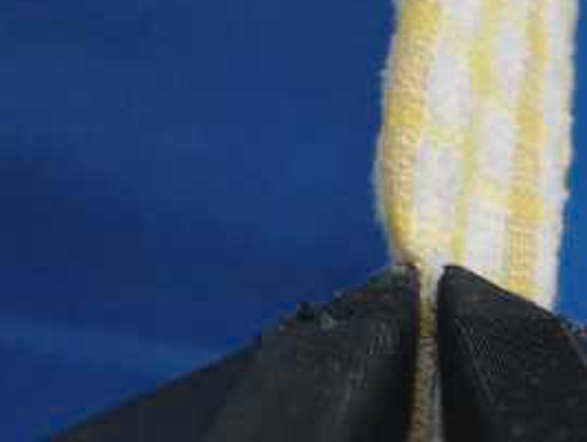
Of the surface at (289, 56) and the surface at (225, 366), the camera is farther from the surface at (289, 56).
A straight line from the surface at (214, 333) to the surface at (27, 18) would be 8.4 cm long.
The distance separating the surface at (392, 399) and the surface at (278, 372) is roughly 1.8 cm.
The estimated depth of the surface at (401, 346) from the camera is 13.7 cm.
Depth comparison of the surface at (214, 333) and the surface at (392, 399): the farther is the surface at (214, 333).
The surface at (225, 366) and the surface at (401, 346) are 2.1 cm apart.
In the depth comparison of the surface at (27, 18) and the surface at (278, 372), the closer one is the surface at (278, 372).
